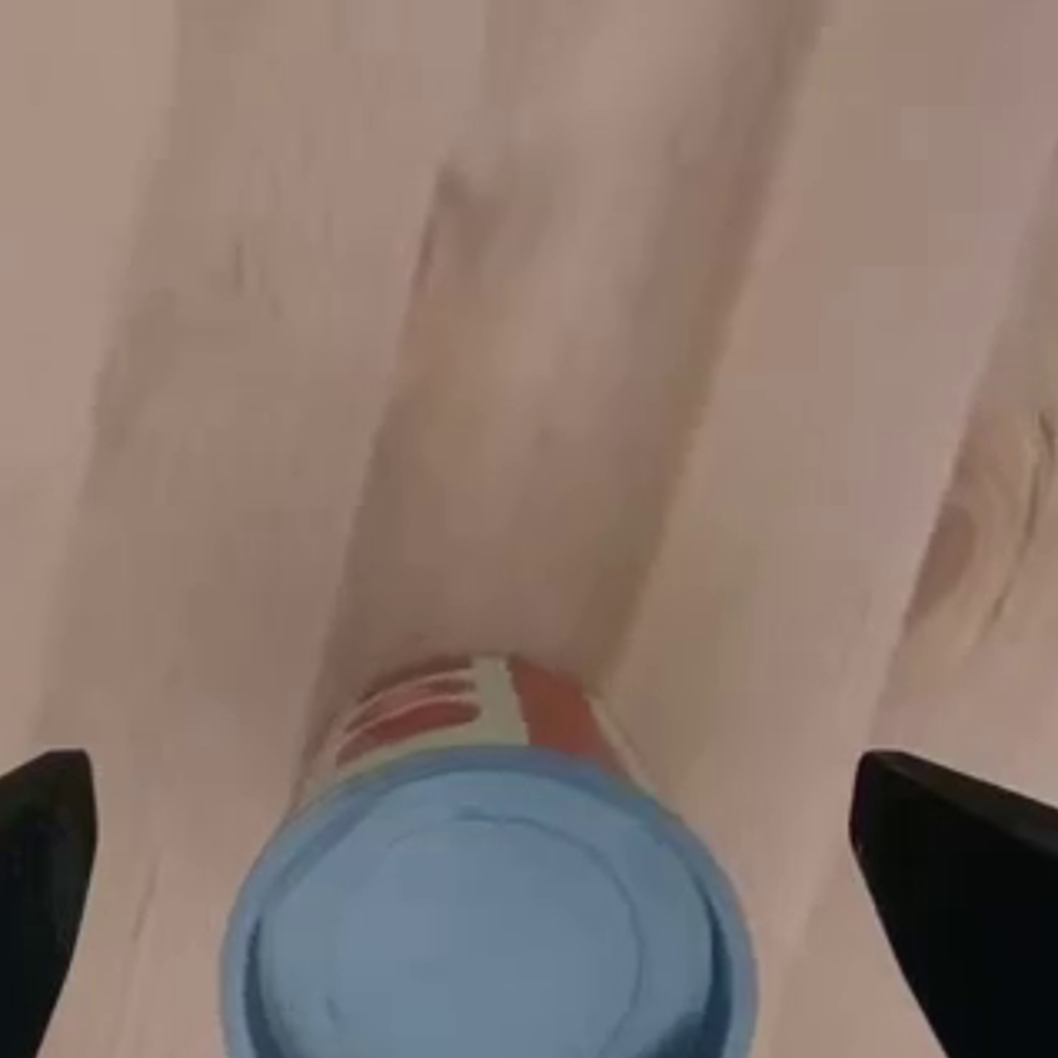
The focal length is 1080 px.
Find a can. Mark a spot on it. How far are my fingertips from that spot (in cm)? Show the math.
Where the fingertips would meet: at (492, 789), depth ≈ 10.9 cm
Can: at (487, 999), depth ≈ 13.1 cm
Ahead = object depth - fingertip depth = 13.1 - 10.9 = 2.2 cm
Right of the fingertips ≈ 0.2 cm
Down from the fingertips ≈ 2.9 cm
Distance = √(ahead² + right² + down²) = √(2.2² + 0.2² + 2.9²) = 3.6 cm
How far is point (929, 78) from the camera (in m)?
0.16
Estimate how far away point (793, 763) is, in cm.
17.8
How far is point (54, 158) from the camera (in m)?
0.17
